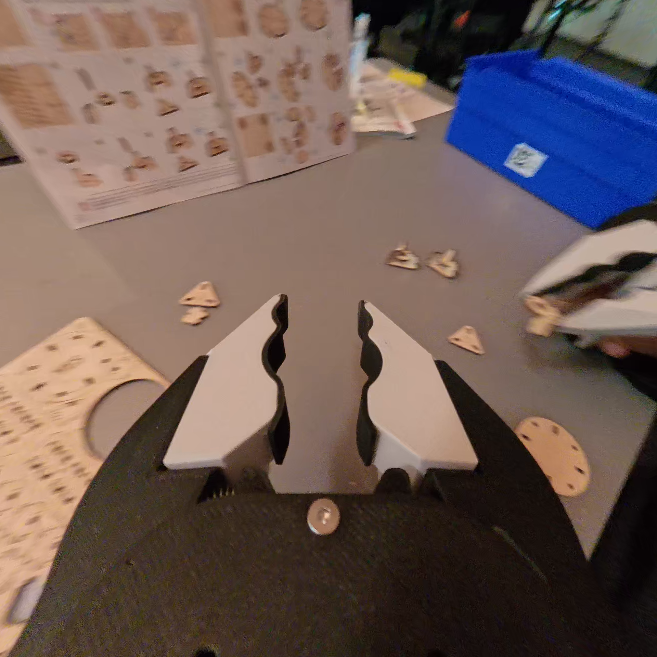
Q: Checking: how far is the grey table at (320, 220) from my camera right now in centimeters?
A: Estimated at 31.6 centimetres.
Q: Which is farther from the spot the photo was taken from, the small wooden triangle at (201, 295) or the perforated wooden sheet at (53, 409)?
A: The small wooden triangle, by depth.
Q: Need depth of pixel (531, 384) from the camera. Use centimeters.
A: Roughly 23.8 centimetres from the viewpoint.
Q: Range to pixel (161, 128) in centimeters?
A: It's 26.4 centimetres away.
Q: Estimate the distance between the camera and pixel (519, 363). Use centimeters.
A: Close to 24.7 centimetres.
Q: At what distance from the camera does pixel (266, 64) appear in centimeters?
A: Roughly 28.8 centimetres.
Q: From this vantage point, how far off is pixel (301, 454) in centimeters?
A: 18.5 centimetres from the camera.
